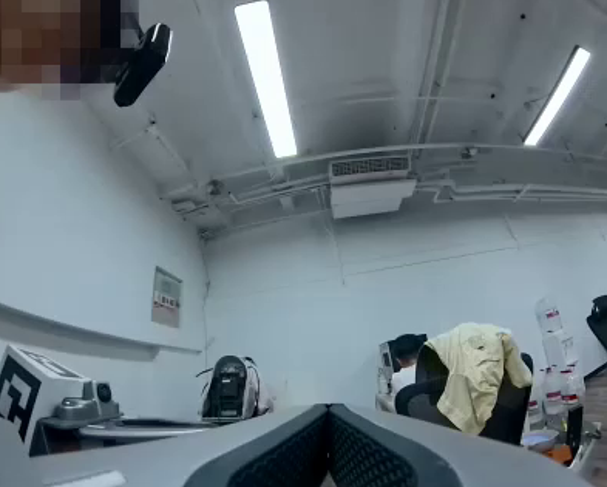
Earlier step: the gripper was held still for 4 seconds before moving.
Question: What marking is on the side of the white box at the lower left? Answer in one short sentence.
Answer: It has a bold black geometric logo on it.

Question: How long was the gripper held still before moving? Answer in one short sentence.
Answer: It was held still for 4 seconds.

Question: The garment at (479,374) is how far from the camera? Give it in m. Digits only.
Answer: 0.46

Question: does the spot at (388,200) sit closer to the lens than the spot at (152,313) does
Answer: Nope

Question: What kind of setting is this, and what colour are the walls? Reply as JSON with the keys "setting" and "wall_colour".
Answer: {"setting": "indoor workspace", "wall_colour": "white"}

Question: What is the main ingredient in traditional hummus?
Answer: Chickpeas

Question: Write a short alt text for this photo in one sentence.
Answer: A low, wide-angle view of a room with long ceiling lights, a backpack and a chair draped with pale yellow fabric.

